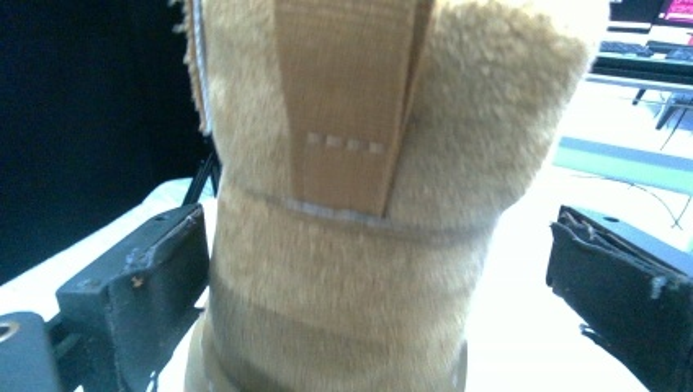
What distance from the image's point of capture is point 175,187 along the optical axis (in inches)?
54.43

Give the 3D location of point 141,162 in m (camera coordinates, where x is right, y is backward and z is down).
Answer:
(-0.713, -1.233, -0.115)

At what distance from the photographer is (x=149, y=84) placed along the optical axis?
3.864 ft

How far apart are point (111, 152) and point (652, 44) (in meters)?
1.773

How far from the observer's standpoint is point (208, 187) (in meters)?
1.356

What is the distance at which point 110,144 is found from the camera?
3.649ft

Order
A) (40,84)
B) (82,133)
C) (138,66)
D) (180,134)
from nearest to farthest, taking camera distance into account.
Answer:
(40,84)
(82,133)
(138,66)
(180,134)

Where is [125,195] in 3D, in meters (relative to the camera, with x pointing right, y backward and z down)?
(-0.756, -1.211, -0.001)

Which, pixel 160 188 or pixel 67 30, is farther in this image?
pixel 160 188

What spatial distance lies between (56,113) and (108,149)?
18.5 centimetres

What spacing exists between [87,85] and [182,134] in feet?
1.243

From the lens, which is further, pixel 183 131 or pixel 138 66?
pixel 183 131

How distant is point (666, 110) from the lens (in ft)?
7.360

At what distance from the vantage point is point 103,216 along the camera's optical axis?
1.161 m

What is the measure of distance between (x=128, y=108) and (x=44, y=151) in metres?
0.272

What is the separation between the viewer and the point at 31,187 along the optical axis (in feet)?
3.064

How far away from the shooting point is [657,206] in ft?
5.234
